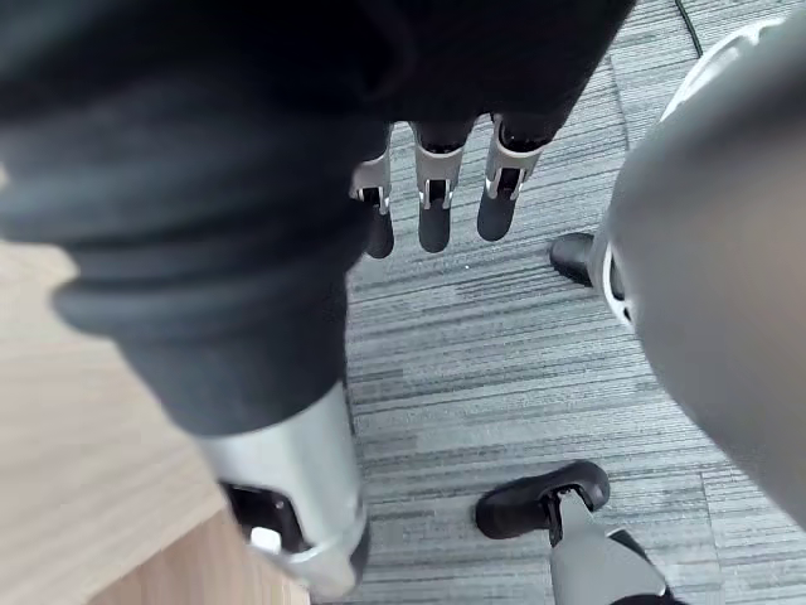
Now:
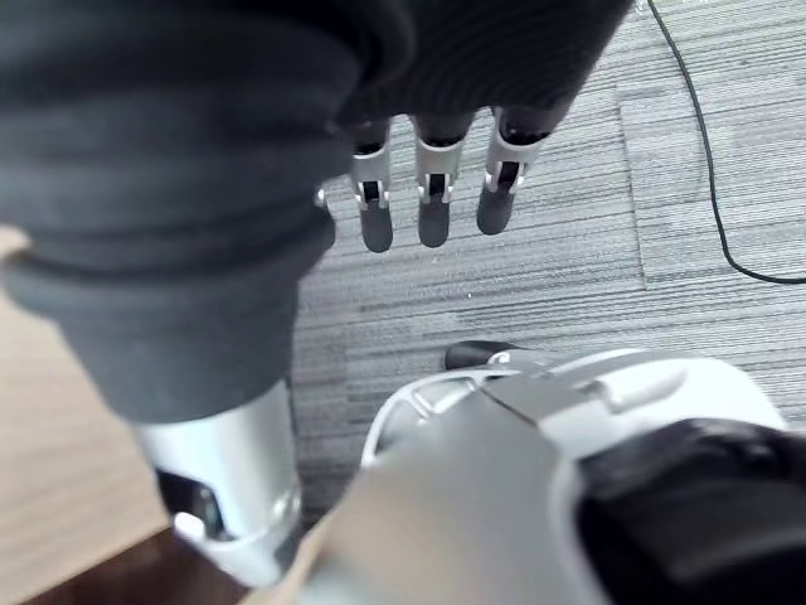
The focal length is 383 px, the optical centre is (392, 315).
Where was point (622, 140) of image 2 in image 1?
[615, 91]
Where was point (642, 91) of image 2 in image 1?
[633, 37]
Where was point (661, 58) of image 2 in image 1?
[651, 0]
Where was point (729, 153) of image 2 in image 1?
hidden
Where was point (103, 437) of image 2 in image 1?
[102, 441]
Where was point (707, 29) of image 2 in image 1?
out of view
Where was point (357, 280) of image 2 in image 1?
hidden
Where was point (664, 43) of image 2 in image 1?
out of view
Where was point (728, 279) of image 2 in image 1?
hidden
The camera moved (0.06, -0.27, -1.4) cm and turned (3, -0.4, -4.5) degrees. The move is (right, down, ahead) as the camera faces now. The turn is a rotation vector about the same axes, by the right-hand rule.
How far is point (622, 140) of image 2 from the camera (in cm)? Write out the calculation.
In image 1: (615, 91)
Lens distortion: small
Corrected for the turn = (615, 91) rotated by (-3, 0.4, 4.5) degrees = (628, 134)
Shift in x = 628 - 622 = 6 px, too small to triangulate
Depth ≈ 57.5 cm
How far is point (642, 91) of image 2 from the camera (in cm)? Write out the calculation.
In image 1: (633, 37)
Lens distortion: small
Corrected for the turn = (633, 37) rotated by (-3, 0.4, 4.5) degrees = (648, 84)
Shift in y = 84 - 91 = -7 px, too small to triangulate
Depth ≈ 57.5 cm
